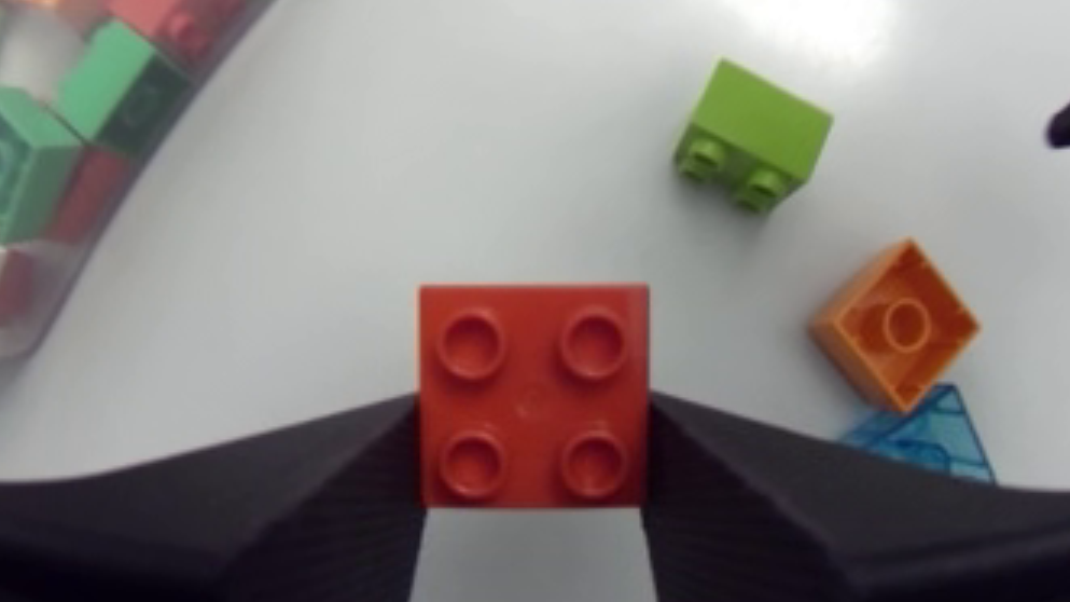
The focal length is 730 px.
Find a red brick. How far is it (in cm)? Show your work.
Pixel: (535, 393)
Opposite edges: (418, 394), (648, 394)
Size in pixels = 648 - 418 = 230 px
Actual size ≈ 3.1 cm
Distance = focal length · actual size / size in pixels = 730 · 3.1 / 230 = 9.8 cm
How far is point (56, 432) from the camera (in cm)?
18.8
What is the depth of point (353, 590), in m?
0.066
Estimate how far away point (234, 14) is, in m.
0.198
